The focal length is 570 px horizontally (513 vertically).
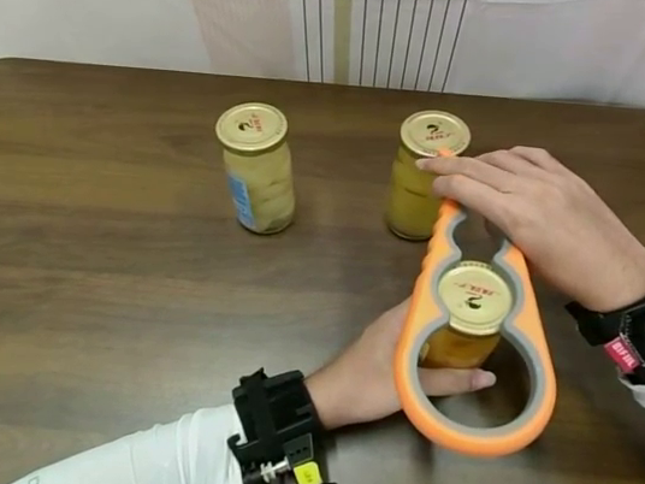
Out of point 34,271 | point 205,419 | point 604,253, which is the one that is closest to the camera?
point 604,253

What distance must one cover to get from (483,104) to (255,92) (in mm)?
272

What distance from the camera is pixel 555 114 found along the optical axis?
0.658 metres

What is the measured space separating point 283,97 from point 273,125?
0.221 m

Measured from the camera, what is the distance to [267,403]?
404 mm

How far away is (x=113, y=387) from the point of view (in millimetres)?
477

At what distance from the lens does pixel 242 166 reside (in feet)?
1.536

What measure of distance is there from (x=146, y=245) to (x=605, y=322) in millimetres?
395

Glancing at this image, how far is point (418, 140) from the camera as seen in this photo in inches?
17.18

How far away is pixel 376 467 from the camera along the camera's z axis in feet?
1.456

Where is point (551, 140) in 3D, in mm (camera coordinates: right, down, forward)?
(261, -128, 629)

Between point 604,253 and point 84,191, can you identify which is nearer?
point 604,253

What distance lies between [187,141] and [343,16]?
8.63 inches

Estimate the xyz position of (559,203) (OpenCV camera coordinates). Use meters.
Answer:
(0.150, -0.027, 0.355)

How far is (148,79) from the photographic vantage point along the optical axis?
666 mm

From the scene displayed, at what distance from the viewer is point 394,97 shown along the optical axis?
654 millimetres

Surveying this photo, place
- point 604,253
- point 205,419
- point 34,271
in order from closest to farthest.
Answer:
1. point 604,253
2. point 205,419
3. point 34,271

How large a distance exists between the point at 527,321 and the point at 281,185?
0.832 ft

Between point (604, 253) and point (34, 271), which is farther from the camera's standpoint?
point (34, 271)

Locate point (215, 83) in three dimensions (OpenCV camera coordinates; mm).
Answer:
(-126, -208, 668)

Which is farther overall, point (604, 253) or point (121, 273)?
point (121, 273)

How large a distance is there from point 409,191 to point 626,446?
273mm

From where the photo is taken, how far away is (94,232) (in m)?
0.554
